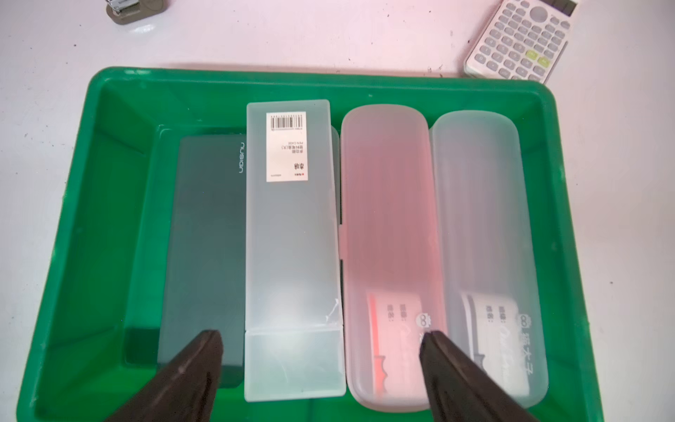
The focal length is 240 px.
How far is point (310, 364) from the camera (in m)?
0.171
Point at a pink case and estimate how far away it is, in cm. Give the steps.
Location: (390, 251)
Endpoints: (342, 261), (439, 255)
Size in pixels = sqrt((439 - 342)^2 + (261 - 255)^2) = 97 px
Actual size: about 7.7 cm
Depth = focal length * actual size / size in pixels = 240 * 7.7 / 97 = 19.1 cm
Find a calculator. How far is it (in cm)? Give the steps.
Location: (521, 44)
Endpoints: (481, 34), (566, 42)
Size in pixels = sqrt((566 - 481)^2 + (42 - 34)^2) = 85 px
Actual size: about 9.9 cm
Depth = focal length * actual size / size in pixels = 240 * 9.9 / 85 = 28.0 cm
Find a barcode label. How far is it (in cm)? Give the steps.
Location: (287, 130)
Endpoints: (285, 112), (287, 181)
Size in pixels = sqrt((287 - 285)^2 + (181 - 112)^2) = 69 px
Actual size: about 5.7 cm
Depth = focal length * actual size / size in pixels = 240 * 5.7 / 69 = 19.8 cm
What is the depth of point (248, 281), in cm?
18.2
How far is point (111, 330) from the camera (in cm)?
20.3
